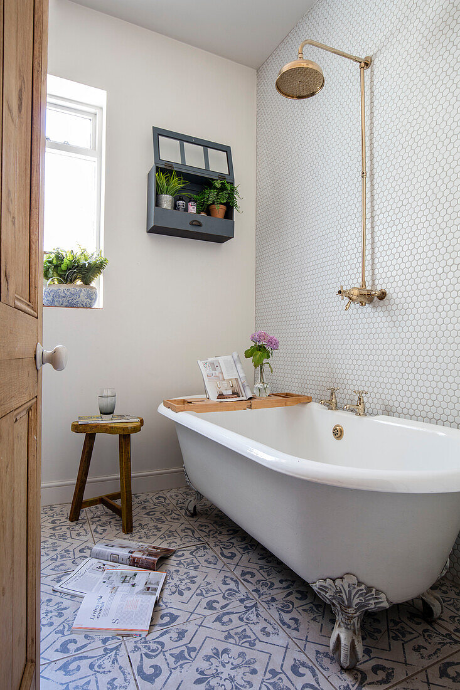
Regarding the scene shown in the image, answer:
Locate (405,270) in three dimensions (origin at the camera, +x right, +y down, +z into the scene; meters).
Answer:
(0.76, -0.33, 1.82)

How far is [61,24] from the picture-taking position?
2408mm

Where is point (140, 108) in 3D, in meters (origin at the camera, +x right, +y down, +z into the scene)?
(-0.56, -1.49, 2.63)

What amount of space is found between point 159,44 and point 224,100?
533 mm

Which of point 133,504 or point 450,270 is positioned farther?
point 133,504

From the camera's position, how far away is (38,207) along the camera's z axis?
0.77 metres

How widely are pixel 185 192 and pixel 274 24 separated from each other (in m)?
1.16

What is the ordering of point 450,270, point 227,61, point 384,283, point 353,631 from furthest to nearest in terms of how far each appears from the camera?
point 227,61 → point 384,283 → point 450,270 → point 353,631

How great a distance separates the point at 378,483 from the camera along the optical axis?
98 centimetres

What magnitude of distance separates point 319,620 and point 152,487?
146cm

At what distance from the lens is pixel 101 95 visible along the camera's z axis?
2.56m

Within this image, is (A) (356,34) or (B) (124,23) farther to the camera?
(B) (124,23)

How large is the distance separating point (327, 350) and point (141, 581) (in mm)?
1407

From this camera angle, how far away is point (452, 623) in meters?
1.35

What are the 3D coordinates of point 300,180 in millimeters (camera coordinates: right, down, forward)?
(434, -1008, 2545)

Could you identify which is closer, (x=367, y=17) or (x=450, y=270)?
(x=450, y=270)

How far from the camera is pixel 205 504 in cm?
233

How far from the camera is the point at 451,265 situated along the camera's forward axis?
162 centimetres

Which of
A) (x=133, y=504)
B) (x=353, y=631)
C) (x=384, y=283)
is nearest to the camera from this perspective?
(x=353, y=631)

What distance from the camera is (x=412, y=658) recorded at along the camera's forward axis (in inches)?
46.2

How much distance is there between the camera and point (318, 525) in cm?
116

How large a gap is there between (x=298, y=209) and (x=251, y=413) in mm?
1289

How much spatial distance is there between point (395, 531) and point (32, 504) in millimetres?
868
